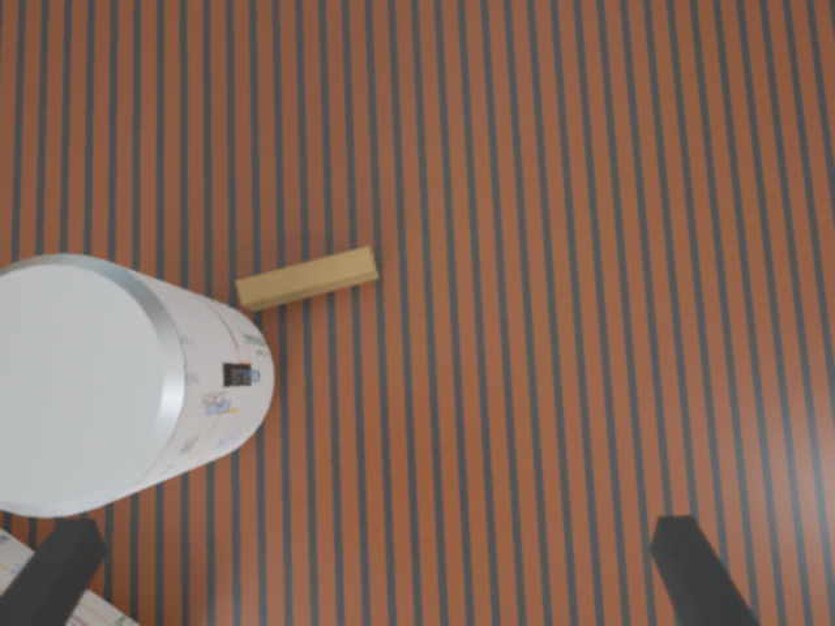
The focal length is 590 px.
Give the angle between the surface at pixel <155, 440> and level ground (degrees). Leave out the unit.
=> 44
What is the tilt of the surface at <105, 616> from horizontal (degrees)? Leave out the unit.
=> 90
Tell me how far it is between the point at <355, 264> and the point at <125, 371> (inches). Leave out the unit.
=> 4.4
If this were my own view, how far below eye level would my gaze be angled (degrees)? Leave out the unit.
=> 84
